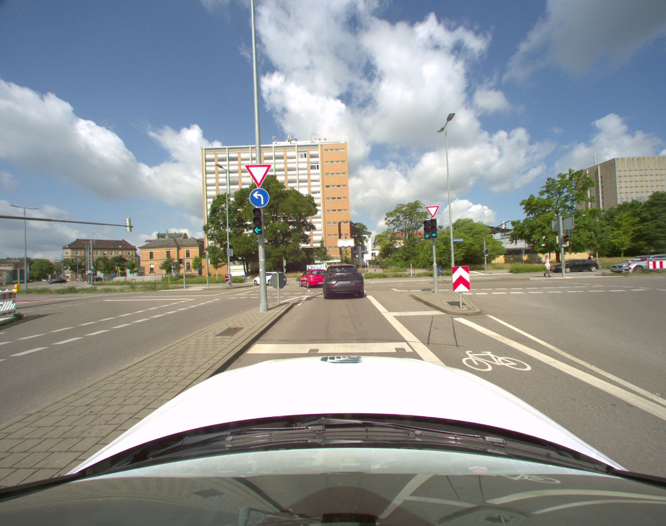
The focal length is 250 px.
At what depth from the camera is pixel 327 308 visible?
28.3ft

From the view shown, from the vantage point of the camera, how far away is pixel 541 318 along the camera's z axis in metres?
6.31

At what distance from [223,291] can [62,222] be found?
434 inches

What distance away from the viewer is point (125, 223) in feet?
67.8

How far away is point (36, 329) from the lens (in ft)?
25.4

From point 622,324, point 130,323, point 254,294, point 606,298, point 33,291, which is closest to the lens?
point 622,324

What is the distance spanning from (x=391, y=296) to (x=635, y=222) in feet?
191

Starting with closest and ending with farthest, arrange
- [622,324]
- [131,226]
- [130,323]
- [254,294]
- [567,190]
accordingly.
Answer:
[622,324], [130,323], [254,294], [131,226], [567,190]

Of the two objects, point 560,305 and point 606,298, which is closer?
point 560,305

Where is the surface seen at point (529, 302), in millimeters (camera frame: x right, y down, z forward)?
(6542, 1388, 8495)

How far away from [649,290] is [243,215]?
5644 cm

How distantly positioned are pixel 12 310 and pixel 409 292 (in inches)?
661

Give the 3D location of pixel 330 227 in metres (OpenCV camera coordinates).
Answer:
(-2.22, -10.00, 73.61)

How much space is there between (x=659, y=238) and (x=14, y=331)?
2742 inches

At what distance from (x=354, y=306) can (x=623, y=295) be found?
9672 mm

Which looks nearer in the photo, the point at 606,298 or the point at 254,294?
the point at 606,298

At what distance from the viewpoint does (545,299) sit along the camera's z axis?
348 inches

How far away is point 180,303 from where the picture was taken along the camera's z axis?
491 inches

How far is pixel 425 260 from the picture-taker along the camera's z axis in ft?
162

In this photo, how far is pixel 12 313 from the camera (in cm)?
1001

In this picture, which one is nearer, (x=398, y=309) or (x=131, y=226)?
(x=398, y=309)

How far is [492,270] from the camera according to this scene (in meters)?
35.8

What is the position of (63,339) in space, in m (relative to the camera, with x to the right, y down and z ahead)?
(-6.66, 1.86, 6.04)
